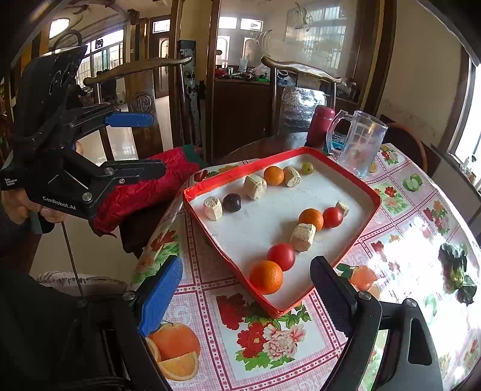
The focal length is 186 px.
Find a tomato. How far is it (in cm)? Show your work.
Pixel: (281, 256)
Edge pixels: (271, 247), (294, 264)
Size in pixels = sqrt((294 - 271)**2 + (264 - 247)**2) = 29 px
Actual size ~ 3.2 cm
Depth = focal length * actual size / size in pixels = 186 * 3.2 / 29 = 20.5 cm
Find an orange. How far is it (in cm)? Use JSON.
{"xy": [266, 277], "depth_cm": 16.9}
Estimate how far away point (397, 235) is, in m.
0.260
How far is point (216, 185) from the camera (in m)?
0.285
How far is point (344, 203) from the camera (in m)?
0.305
